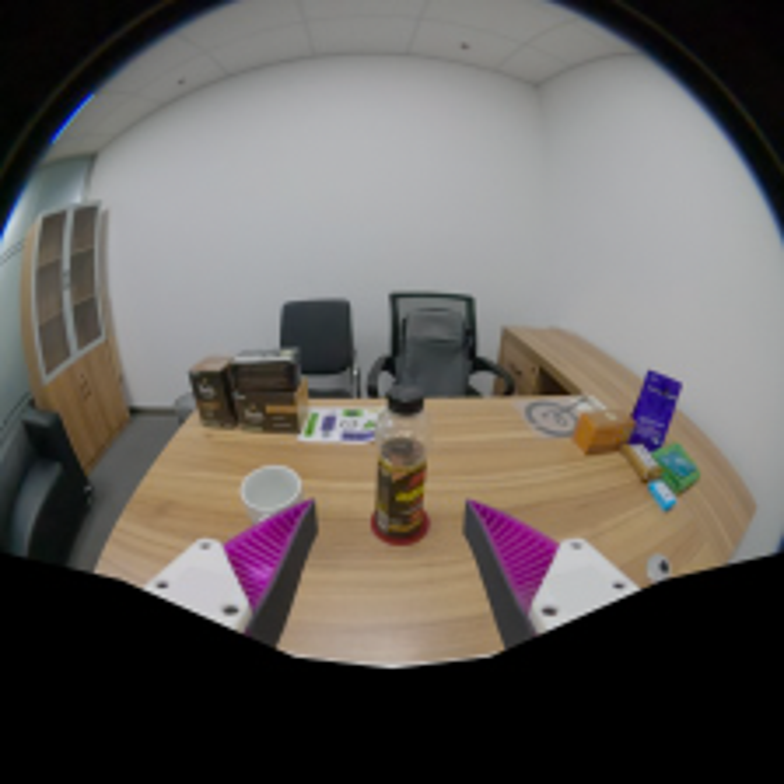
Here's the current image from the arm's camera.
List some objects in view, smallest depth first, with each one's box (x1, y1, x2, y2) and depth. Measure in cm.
- clear bottle: [371, 385, 430, 542]; 32.3 cm
- white cup: [242, 466, 301, 522]; 41.6 cm
- orange box: [574, 410, 634, 455]; 55.6 cm
- dark brown box: [231, 346, 301, 396]; 57.3 cm
- dark brown box: [189, 357, 238, 427]; 59.3 cm
- dark brown box: [234, 378, 308, 434]; 61.3 cm
- white printed paper: [298, 406, 378, 444]; 67.7 cm
- white printed paper: [514, 396, 606, 438]; 72.1 cm
- wooden cabinet: [494, 329, 578, 396]; 124.8 cm
- black office chair: [368, 294, 514, 399]; 133.6 cm
- black office chair: [280, 298, 360, 399]; 151.4 cm

